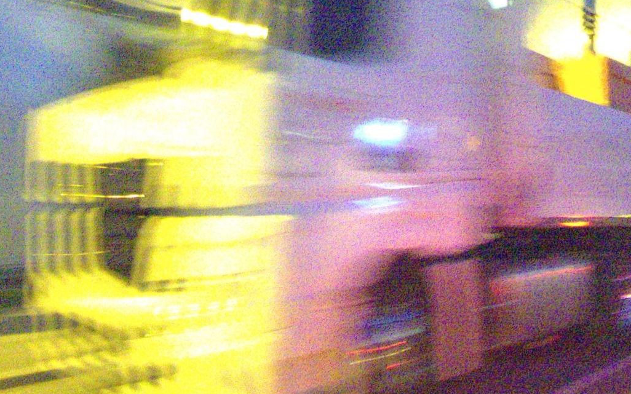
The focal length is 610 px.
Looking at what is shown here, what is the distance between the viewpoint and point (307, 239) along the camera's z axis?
132 inches

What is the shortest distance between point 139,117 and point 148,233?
0.67m

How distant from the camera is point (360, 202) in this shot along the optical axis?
12.0 feet

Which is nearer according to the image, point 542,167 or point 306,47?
point 306,47

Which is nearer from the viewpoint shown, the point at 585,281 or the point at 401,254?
the point at 401,254

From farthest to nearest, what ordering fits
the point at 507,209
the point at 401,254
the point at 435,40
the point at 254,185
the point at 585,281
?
the point at 585,281 → the point at 507,209 → the point at 401,254 → the point at 435,40 → the point at 254,185

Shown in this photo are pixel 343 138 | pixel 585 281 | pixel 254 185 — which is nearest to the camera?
pixel 254 185

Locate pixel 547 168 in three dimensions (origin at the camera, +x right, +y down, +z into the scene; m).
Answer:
(1.81, -0.22, 5.10)

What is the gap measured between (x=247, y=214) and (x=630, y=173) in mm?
4752

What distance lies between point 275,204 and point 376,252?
127 centimetres

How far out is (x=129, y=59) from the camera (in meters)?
3.79

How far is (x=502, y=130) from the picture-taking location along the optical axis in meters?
5.10

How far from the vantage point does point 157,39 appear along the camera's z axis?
135 inches

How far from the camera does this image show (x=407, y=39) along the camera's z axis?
3947mm

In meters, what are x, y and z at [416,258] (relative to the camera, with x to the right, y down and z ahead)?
(0.72, 0.43, 4.57)

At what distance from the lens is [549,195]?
16.8 ft

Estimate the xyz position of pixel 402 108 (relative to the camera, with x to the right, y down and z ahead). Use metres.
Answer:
(0.53, -0.53, 3.90)

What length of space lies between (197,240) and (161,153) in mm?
583

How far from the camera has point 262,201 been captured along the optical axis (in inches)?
129

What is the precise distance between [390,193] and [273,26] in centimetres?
131

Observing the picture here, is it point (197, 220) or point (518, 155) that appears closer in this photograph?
point (197, 220)

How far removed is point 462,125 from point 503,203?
3.21 ft

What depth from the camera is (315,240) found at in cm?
339
